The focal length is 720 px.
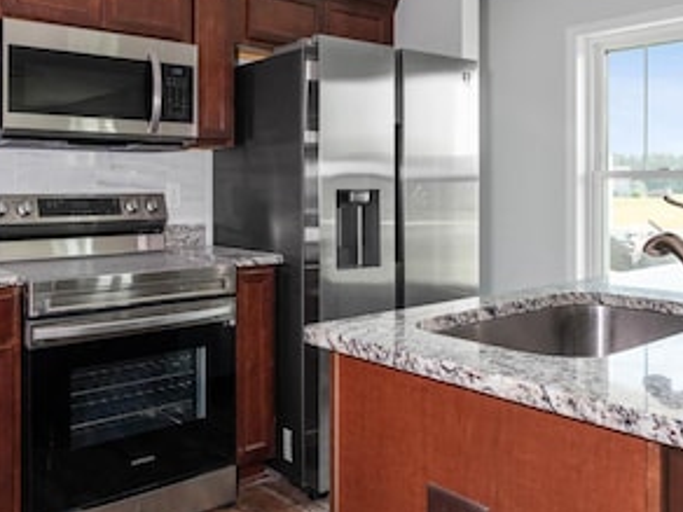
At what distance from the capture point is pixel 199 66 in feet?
9.59

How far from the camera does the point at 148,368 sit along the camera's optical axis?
98.0 inches

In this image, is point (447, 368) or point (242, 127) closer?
point (447, 368)

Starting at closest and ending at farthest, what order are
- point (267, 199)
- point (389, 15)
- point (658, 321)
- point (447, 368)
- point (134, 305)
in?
point (447, 368) → point (658, 321) → point (134, 305) → point (267, 199) → point (389, 15)

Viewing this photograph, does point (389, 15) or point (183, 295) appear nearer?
point (183, 295)

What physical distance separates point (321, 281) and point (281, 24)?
123 cm

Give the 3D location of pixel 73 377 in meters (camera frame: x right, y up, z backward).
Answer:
(-0.86, -0.38, -2.29)

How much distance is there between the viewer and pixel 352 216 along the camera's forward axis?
2.89 m

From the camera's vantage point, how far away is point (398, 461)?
4.03 feet

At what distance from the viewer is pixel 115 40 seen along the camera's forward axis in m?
2.64

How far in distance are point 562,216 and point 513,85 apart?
0.86 m

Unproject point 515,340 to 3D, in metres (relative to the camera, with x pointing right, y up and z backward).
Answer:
(0.38, -0.18, -1.61)

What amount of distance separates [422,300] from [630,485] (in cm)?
222

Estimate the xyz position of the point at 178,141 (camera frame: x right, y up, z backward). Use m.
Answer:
(-0.66, 0.47, -2.86)

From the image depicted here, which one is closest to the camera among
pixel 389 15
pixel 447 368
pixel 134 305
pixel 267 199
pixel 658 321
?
pixel 447 368

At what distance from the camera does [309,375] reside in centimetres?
284

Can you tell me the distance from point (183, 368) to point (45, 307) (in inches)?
22.7

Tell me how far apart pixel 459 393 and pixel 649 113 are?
3.33 meters

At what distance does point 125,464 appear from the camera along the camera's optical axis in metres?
2.44

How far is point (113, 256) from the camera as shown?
296 centimetres

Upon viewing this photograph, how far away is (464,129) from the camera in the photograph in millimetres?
3211

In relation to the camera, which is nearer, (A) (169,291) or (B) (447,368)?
(B) (447,368)

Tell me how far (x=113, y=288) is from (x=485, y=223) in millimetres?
2804
